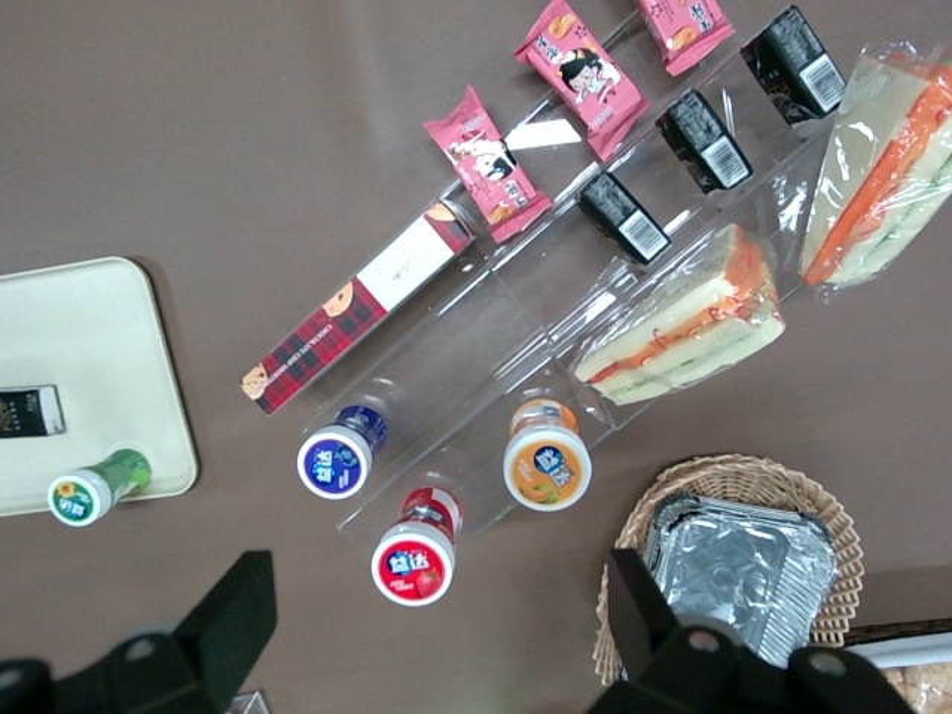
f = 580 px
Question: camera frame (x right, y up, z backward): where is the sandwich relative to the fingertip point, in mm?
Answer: (239, 168, -170)

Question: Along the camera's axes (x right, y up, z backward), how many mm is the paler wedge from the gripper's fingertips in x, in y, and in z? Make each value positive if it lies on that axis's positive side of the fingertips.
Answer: (131, 75, -182)

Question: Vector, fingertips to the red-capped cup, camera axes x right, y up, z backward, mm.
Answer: (-37, -85, -228)

